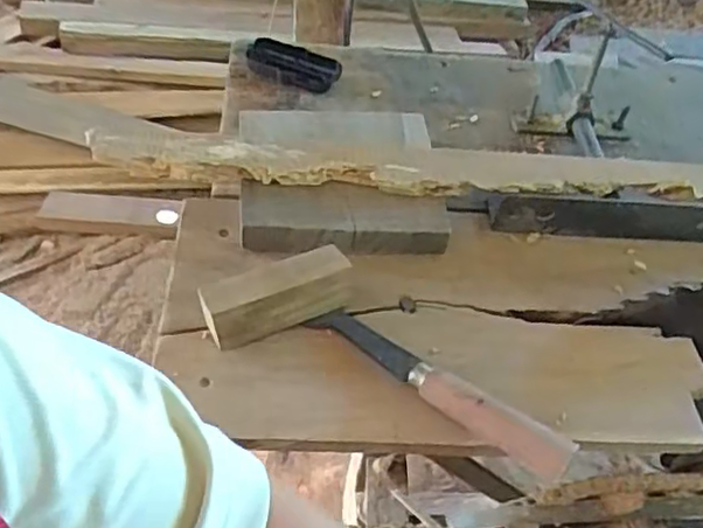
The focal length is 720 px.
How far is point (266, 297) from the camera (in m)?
0.587
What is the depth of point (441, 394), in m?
0.560
